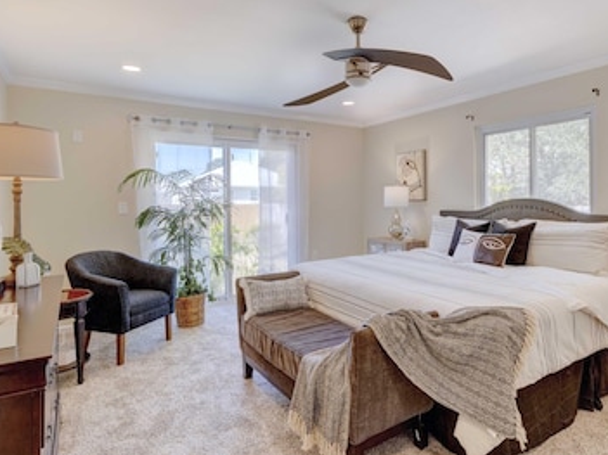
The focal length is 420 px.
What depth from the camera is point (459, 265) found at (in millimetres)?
3302

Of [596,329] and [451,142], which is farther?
[451,142]

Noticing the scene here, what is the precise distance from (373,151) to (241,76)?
258cm

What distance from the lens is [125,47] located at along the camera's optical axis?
3501mm

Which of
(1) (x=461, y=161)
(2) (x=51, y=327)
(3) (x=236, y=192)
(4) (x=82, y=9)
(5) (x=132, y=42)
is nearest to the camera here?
(2) (x=51, y=327)

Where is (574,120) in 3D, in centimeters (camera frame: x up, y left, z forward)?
(96, -243, 348)

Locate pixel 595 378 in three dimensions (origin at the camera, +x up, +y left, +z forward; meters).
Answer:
(-0.94, -1.83, 2.36)

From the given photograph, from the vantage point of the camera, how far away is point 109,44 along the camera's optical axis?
3.44m

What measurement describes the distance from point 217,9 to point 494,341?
8.28 ft

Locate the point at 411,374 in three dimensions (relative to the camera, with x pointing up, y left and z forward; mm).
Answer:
(-674, -504, 1833)

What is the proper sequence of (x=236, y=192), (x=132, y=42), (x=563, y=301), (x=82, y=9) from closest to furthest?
(x=563, y=301), (x=82, y=9), (x=132, y=42), (x=236, y=192)

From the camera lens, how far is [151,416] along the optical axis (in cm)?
262

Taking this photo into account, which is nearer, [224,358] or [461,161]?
[224,358]

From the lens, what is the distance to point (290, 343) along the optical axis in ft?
7.88

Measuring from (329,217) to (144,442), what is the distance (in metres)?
4.14

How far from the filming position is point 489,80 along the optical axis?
157 inches

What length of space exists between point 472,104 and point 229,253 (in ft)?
11.2

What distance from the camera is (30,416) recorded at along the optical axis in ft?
4.15

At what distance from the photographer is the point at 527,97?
386 cm

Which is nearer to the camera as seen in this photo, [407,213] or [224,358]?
[224,358]

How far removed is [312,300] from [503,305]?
4.63ft

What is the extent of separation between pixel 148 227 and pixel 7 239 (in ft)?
6.55

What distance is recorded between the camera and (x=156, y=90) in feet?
15.7
